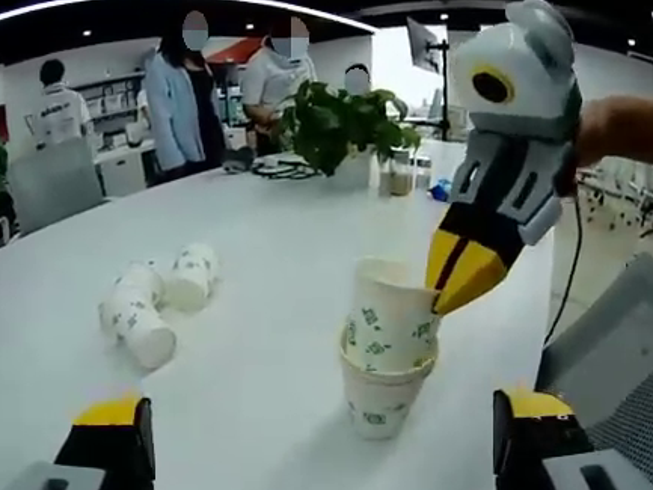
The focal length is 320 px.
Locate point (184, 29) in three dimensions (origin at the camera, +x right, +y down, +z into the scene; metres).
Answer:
(-0.698, -1.079, 1.203)

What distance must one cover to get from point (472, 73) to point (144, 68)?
591.2cm

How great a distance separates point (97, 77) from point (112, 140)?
3.713 feet

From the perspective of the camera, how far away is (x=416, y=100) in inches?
201.01

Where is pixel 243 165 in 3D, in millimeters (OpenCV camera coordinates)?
(-305, -296, 1126)

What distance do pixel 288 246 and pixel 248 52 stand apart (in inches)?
249.51

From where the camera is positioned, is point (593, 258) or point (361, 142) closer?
point (361, 142)

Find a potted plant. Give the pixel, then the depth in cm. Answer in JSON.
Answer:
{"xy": [343, 122], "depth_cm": 75.0}

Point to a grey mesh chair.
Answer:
[652,371]

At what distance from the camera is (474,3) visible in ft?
11.835

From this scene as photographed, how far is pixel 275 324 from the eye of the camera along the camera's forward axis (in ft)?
1.238

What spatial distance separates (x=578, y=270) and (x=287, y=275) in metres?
2.512

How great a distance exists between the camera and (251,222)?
2.236 feet

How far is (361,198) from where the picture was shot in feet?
2.682

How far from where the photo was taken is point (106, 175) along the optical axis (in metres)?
2.199

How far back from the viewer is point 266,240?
595 millimetres

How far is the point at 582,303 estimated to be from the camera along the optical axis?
157.4 centimetres

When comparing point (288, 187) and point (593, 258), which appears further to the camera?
point (593, 258)

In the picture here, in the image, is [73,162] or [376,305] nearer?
[376,305]
